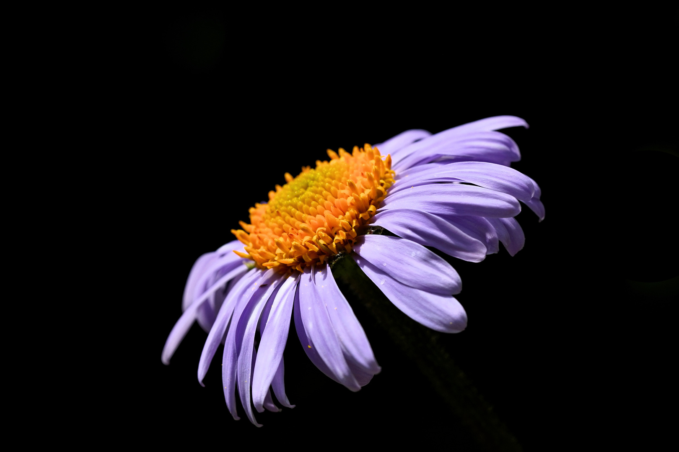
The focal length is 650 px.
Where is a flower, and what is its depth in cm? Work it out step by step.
Position in the image: (328, 227)
Edge pixels: (165, 363), (526, 127)
Size in the image = sqrt((526 - 165)**2 + (363 - 127)**2) = 431 px
Physical size ~ 4.5 cm
Depth = focal length * physical size / size in the image = 650 * 4.5 / 431 = 6.8 cm
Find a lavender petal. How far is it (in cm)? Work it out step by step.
Position in the image: (273, 341)
Edge pixels: (257, 409), (289, 277)
Size in the image = sqrt((289 - 257)**2 + (409 - 277)**2) = 136 px
Physical size ~ 1.3 cm
Depth = focal length * physical size / size in the image = 650 * 1.3 / 136 = 6.2 cm
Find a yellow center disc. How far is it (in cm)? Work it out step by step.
Position in the image: (316, 210)
Edge pixels: (247, 258), (390, 160)
Size in the image = sqrt((390 - 247)**2 + (258 - 160)**2) = 173 px
Physical size ~ 2.0 cm
Depth = focal length * physical size / size in the image = 650 * 2.0 / 173 = 7.5 cm
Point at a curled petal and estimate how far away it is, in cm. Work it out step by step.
Position in the image: (248, 337)
Edge pixels: (250, 420), (269, 270)
Size in the image = sqrt((269 - 250)**2 + (420 - 270)**2) = 151 px
Physical size ~ 1.6 cm
Depth = focal length * physical size / size in the image = 650 * 1.6 / 151 = 6.9 cm
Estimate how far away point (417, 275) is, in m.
0.059
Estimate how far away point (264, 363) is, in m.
0.061
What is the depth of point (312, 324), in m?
0.061
